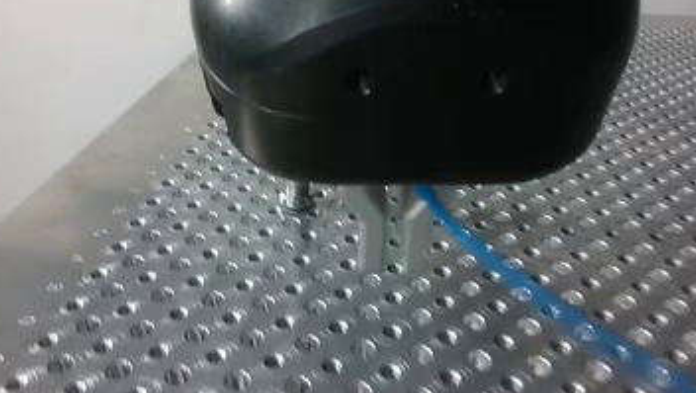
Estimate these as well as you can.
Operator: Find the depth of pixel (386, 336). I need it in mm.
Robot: Roughly 216mm.
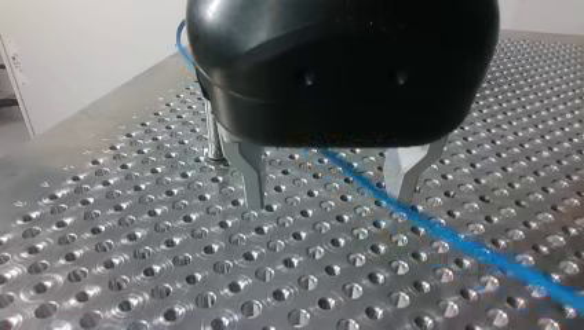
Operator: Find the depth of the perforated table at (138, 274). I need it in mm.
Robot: Roughly 189mm.
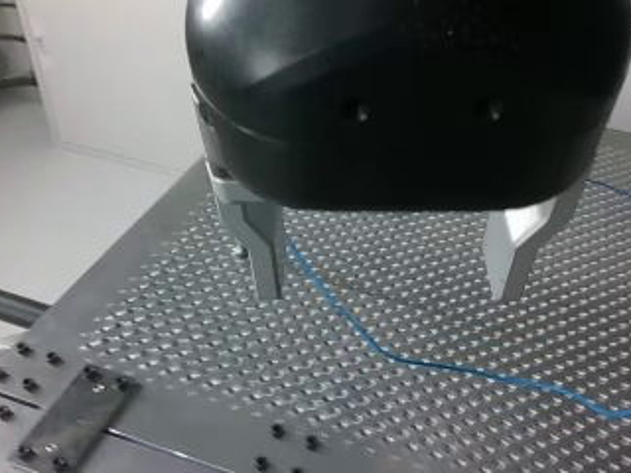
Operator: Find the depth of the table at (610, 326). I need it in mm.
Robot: Roughly 595mm.
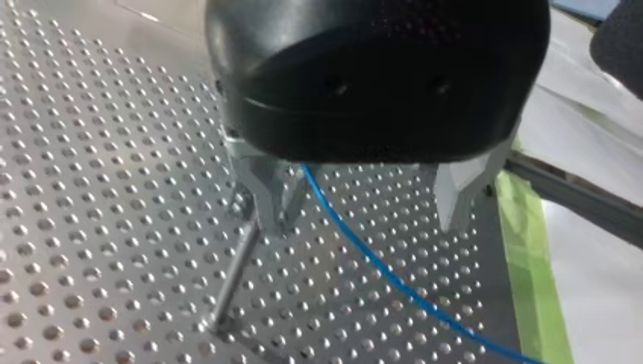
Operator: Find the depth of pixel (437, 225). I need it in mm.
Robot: Roughly 421mm.
